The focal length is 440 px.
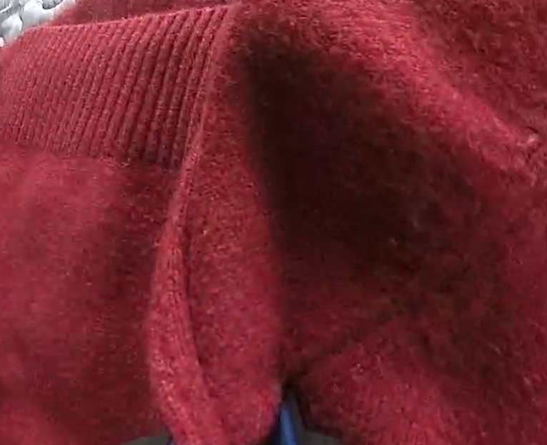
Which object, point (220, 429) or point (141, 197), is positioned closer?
point (220, 429)

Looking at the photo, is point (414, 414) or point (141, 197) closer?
point (414, 414)

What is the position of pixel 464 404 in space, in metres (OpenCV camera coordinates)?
(0.056, 0.049, 0.108)

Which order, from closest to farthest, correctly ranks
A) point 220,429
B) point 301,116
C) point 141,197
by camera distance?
point 220,429
point 301,116
point 141,197

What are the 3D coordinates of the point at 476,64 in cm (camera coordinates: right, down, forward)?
(6.2, -5.0, 11.7)

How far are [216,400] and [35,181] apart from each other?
134 mm

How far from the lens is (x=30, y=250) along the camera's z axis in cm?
16.8

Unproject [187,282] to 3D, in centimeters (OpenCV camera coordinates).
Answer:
(-2.3, 1.6, 11.4)

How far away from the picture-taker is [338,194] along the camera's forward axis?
125 mm

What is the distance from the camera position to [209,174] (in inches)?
4.94

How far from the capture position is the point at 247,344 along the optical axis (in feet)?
0.373

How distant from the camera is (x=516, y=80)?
112mm

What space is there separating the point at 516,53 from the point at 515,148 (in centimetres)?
3.2

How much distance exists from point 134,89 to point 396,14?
4.11 inches

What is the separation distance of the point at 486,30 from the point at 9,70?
0.744 feet

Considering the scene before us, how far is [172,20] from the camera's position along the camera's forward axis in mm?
171

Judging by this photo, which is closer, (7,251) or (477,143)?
(477,143)

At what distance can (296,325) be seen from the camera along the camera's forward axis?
125 mm

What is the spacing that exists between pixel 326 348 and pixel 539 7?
12.7 centimetres

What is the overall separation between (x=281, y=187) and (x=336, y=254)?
0.025 meters

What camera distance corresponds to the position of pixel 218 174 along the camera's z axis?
0.126 meters

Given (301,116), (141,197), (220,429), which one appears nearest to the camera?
(220,429)

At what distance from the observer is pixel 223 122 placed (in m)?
0.129
